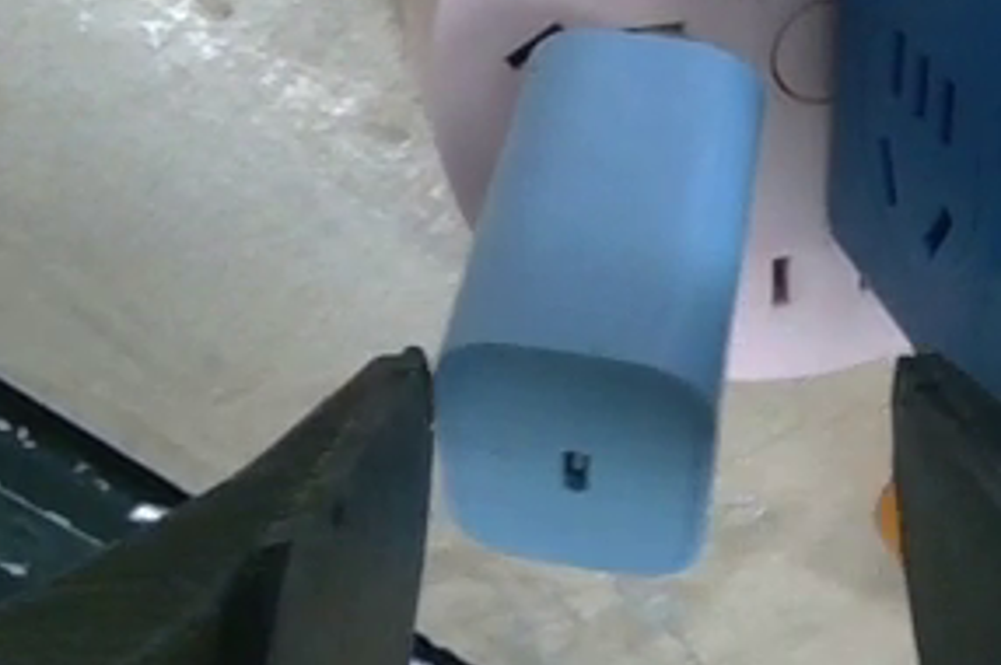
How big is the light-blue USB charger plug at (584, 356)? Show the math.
Real span ~ 5.6 cm
Endpoints: (556, 563), (630, 36)
Span in the image = sqrt((630 - 556)**2 + (563 - 36)**2) = 532 px
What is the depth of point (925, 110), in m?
0.170
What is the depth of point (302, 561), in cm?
9.5
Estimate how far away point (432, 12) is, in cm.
17.8
